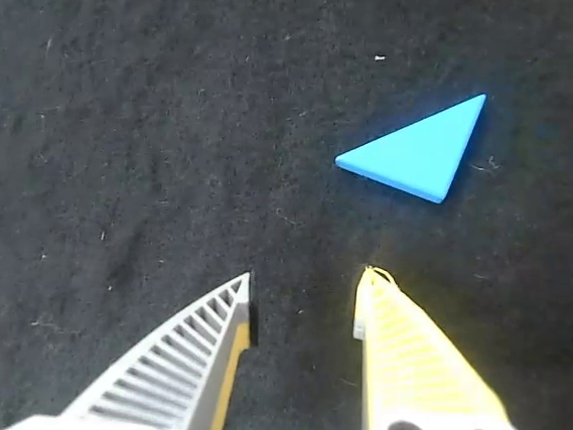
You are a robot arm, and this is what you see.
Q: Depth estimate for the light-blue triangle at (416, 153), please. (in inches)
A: 5.4 in.
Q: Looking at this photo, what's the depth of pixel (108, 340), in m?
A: 0.152 m.
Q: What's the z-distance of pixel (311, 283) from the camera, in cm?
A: 14.2 cm.
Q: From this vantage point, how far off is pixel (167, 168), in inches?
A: 6.3 in.
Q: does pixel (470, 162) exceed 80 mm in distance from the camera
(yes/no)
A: Yes.
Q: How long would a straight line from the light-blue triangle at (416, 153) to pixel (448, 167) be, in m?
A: 0.010 m.
